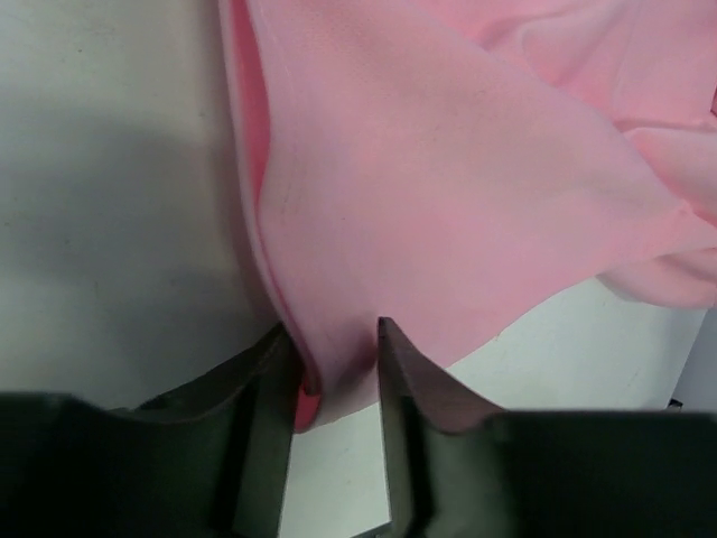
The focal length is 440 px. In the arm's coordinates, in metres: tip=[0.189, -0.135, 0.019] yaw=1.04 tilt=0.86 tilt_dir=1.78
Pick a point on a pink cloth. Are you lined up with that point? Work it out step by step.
Pink cloth: at (454, 159)
Going straight down, the gripper lands at: (339, 323)
Error right in the picture ~ 0.059 m
Error up in the picture ~ 0.051 m
Picture right, in the arm's axes = (cos(yaw), sin(yaw)) = (cos(1.04), sin(1.04)) = (0.506, 0.862)
Picture up, in the arm's axes = (-sin(yaw), cos(yaw)) = (-0.862, 0.506)
Move = error right * picture right + error up * picture up = 0.059 * (0.506, 0.862) + 0.051 * (-0.862, 0.506) = (-0.014, 0.077) m
Target = tip + move = (0.189, -0.135) + (-0.014, 0.077) = (0.175, -0.058) m
Length of the move = sqrt((-0.014)**2 + 0.077**2) = 0.078 m
Lined up (within 0.02 m)? 0.078 >= 0.02, so no
